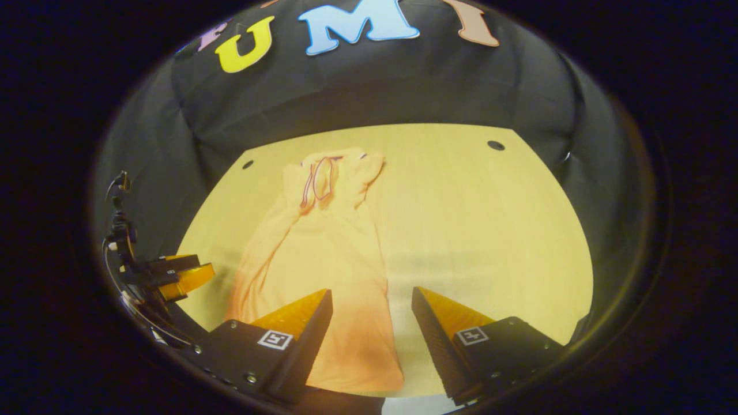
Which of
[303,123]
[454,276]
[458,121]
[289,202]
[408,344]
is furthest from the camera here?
[303,123]

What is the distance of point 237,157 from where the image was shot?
70.8cm

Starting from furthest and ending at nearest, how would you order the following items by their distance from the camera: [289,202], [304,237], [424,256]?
[289,202] → [304,237] → [424,256]

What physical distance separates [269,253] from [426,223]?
0.867ft

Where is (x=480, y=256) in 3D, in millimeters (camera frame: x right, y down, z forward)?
(158, 72, 224)

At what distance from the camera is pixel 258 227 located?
31.4 centimetres

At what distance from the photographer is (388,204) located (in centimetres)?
32.7

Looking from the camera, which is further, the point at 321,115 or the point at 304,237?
the point at 321,115

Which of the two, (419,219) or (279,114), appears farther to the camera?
(279,114)

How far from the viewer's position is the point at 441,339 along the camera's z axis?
0.228 ft

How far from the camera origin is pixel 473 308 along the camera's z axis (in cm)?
17.7

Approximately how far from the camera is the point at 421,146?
0.462 metres

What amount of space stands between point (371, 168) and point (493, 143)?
0.384 meters

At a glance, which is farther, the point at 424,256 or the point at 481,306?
the point at 424,256

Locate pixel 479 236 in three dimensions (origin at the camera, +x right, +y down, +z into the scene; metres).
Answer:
(0.168, 0.042, 0.247)

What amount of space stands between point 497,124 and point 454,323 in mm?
711

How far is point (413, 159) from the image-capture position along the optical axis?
16.67 inches

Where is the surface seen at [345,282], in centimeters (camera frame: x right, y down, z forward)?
(-3.3, 10.6, 23.0)

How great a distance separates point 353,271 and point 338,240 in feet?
0.203

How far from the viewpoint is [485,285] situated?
0.636 feet

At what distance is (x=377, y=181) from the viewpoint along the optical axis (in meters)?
0.382

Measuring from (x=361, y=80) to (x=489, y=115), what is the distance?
44.4 centimetres

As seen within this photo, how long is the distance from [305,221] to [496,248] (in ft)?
1.059
